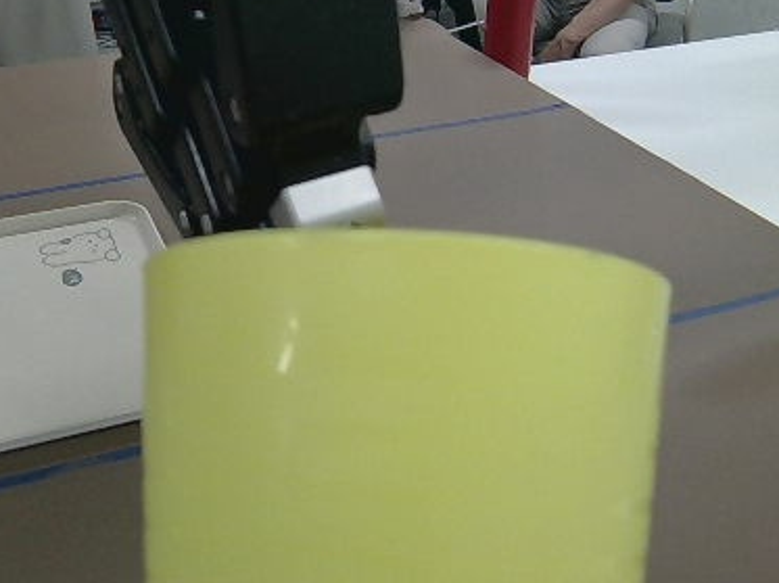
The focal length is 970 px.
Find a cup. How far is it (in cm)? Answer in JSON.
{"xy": [402, 423], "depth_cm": 10.7}
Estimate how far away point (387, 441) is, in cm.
10.8
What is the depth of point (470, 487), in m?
0.106
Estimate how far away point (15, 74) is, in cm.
125.1
